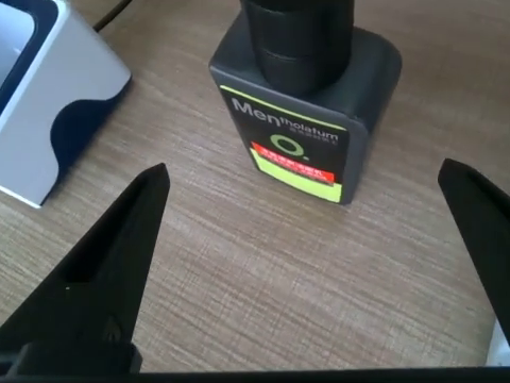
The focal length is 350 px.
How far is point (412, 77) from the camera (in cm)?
22.4
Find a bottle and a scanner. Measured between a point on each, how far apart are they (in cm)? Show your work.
Bottle: pixel (304, 87), depth ~ 10.8 cm
Scanner: pixel (1, 82), depth ~ 18.1 cm
Offset across the image ~ 15.8 cm
Depth offset = 18.1 - 10.8 = 7.3 cm
Straight-line distance = sqrt(offset across the image**2 + depth offset**2) = sqrt(15.8**2 + 7.3**2) = 17.4 cm
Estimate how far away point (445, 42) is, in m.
0.23
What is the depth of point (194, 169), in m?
0.22
